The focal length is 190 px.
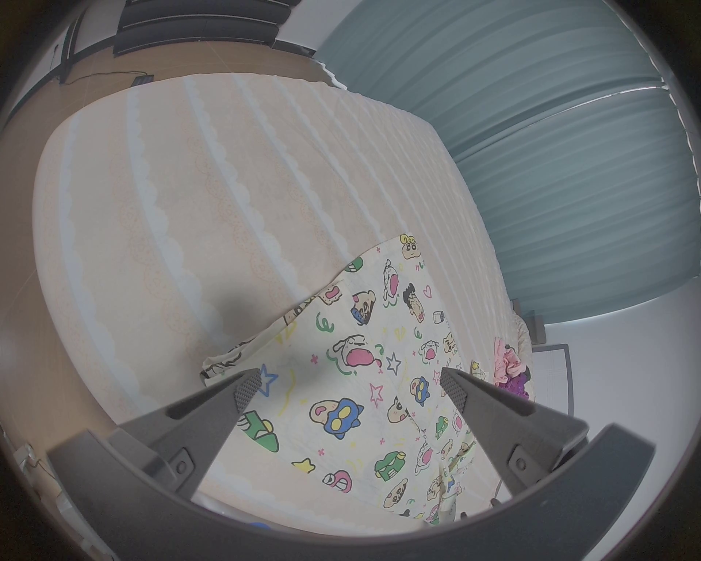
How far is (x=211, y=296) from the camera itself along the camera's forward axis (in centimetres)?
12.4

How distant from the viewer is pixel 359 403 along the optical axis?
0.552 feet

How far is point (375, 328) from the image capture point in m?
0.22

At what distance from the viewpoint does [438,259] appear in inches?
15.34

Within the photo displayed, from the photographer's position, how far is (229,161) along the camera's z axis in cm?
15.1

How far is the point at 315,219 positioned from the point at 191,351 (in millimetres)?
171

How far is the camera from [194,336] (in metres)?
0.11

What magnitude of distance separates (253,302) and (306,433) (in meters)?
0.12

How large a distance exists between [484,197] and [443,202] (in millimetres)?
1048

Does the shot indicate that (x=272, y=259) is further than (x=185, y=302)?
Yes

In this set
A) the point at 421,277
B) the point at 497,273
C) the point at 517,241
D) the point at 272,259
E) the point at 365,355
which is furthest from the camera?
the point at 517,241

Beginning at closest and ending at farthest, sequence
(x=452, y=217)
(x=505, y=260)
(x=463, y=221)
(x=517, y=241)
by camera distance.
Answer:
(x=452, y=217) → (x=463, y=221) → (x=517, y=241) → (x=505, y=260)

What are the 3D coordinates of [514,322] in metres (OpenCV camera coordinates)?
(1.227, 0.313, 1.114)

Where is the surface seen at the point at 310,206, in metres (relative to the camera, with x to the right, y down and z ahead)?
(-0.044, -0.084, 0.205)

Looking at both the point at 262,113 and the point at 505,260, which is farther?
the point at 505,260

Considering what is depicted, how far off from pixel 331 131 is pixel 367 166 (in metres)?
0.09

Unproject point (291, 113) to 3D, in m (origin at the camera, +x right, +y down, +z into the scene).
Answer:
(-0.087, -0.252, 0.221)

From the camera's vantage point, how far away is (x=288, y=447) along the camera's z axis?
0.12m

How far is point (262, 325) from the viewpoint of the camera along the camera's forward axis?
0.14 meters

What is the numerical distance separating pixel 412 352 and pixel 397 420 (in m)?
0.10

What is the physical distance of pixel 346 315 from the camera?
17.8cm

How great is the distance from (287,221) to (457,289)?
41.8cm
